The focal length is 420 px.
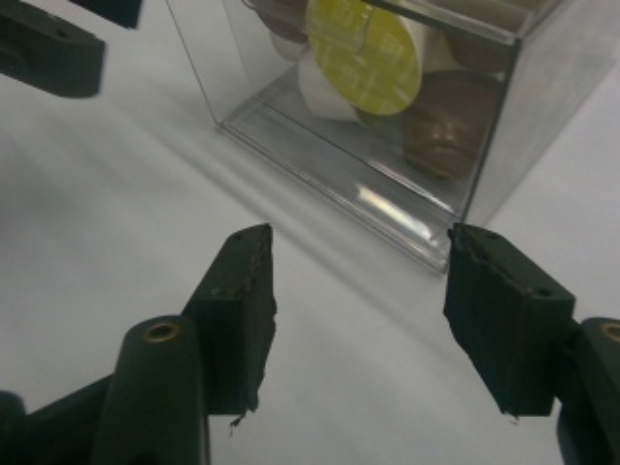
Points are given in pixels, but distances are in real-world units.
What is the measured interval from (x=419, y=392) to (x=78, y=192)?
203 millimetres

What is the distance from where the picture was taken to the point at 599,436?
0.059 metres

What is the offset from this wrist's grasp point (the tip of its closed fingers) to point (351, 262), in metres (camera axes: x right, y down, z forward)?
(0.006, 0.007, 0.079)

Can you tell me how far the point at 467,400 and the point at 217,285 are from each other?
12.0cm

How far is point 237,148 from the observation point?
23.8 cm

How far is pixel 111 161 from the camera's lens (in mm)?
245

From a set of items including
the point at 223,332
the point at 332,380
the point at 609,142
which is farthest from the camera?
the point at 609,142

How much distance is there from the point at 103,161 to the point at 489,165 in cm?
21.1

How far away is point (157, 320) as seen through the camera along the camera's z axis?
0.236 ft

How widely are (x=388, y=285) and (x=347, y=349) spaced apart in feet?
0.109

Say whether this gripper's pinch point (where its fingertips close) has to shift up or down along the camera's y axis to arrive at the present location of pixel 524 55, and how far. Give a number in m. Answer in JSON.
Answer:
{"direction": "up", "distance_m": 0.047}

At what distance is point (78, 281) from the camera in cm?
20.3

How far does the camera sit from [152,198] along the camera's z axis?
226mm

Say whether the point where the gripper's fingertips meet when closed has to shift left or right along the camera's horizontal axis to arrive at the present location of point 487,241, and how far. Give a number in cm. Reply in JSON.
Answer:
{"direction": "right", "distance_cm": 2.5}

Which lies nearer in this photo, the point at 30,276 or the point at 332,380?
the point at 332,380

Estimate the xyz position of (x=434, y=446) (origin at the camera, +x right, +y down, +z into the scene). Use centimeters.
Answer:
(4.4, 7.6, 14.7)

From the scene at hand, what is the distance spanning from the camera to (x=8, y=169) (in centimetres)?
25.2

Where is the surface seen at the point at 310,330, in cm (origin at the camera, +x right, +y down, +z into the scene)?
(0.1, 4.1, 17.6)

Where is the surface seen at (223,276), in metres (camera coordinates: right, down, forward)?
(-0.016, 0.008, 0.079)

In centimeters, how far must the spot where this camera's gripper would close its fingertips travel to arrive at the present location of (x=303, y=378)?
7.5

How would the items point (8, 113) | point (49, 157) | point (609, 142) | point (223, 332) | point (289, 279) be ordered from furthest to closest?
point (8, 113) → point (49, 157) → point (609, 142) → point (289, 279) → point (223, 332)

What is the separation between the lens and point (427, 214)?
0.198 metres

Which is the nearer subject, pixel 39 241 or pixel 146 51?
pixel 39 241

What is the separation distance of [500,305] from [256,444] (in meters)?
0.115

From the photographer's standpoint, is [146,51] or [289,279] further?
[146,51]

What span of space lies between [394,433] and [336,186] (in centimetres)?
11.6

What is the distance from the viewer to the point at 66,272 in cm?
20.7
